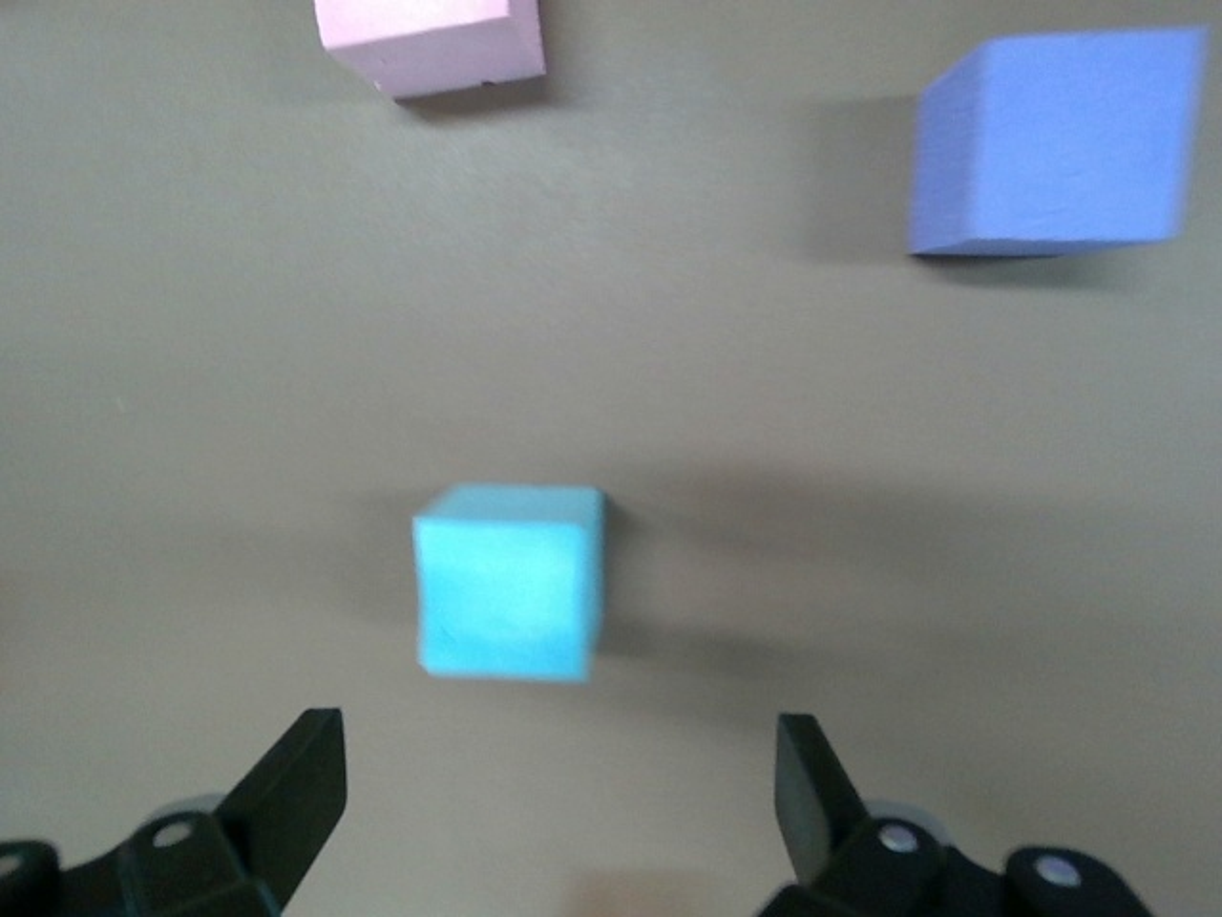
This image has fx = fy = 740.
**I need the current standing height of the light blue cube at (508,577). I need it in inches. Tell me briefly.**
Its top is 2.4 inches up.

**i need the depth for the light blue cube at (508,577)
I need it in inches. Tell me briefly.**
Looks like 10.7 inches.

